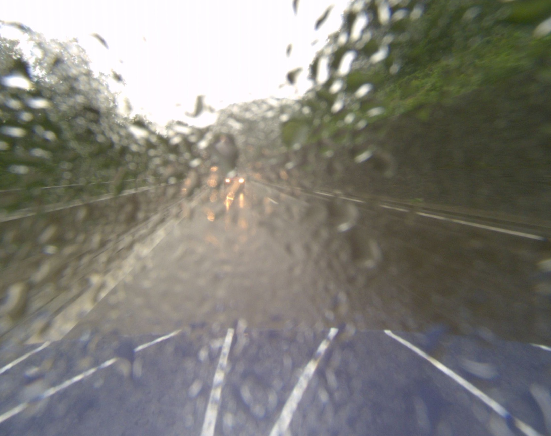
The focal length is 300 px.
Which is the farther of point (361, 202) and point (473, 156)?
point (361, 202)

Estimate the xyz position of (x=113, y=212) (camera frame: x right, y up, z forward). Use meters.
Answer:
(-4.63, 0.15, 8.10)

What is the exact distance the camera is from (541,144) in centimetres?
923

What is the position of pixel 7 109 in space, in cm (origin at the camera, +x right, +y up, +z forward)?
(-2306, 910, 2210)

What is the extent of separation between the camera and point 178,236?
7661 mm

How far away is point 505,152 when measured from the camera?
10.2 meters

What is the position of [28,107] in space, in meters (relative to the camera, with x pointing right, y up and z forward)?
(-20.38, 8.90, 21.45)

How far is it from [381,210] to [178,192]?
11813 millimetres

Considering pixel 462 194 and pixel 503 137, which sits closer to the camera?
pixel 503 137

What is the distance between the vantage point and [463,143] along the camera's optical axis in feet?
39.4

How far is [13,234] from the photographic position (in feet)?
13.9

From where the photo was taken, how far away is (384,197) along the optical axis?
16152mm

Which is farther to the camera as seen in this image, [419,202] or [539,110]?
[419,202]

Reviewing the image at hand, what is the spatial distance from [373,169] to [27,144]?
27375mm

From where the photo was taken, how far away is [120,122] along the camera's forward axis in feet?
136

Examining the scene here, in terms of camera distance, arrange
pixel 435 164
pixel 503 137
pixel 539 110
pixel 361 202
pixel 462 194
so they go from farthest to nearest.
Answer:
1. pixel 361 202
2. pixel 435 164
3. pixel 462 194
4. pixel 503 137
5. pixel 539 110

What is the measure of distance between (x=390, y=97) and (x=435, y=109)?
24934 millimetres

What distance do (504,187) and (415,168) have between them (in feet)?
15.2

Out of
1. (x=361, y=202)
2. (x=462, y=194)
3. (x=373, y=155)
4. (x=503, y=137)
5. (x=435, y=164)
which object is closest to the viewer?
(x=503, y=137)

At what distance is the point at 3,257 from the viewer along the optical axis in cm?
404

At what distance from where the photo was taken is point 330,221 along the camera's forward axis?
10075 mm

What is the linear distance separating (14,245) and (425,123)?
51.2 ft

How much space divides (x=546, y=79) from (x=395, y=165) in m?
6.94
